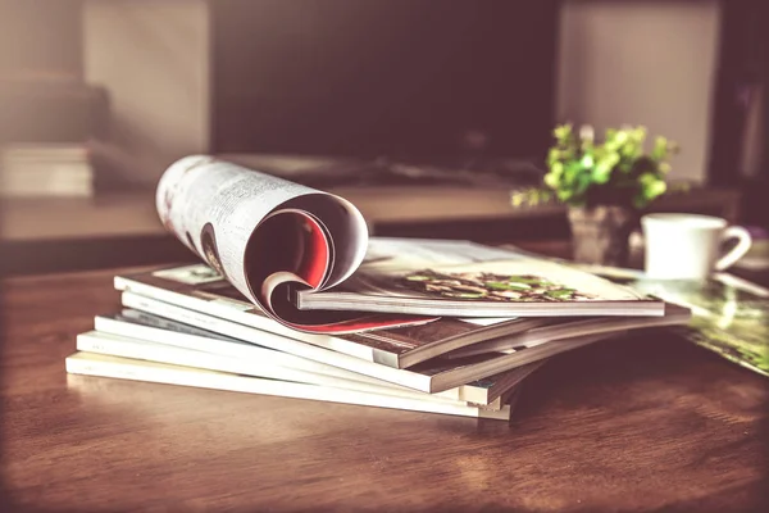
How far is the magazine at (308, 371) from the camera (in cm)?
58.8
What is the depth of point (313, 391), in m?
0.593
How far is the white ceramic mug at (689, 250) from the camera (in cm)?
93.5
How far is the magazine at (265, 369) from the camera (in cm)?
59.3
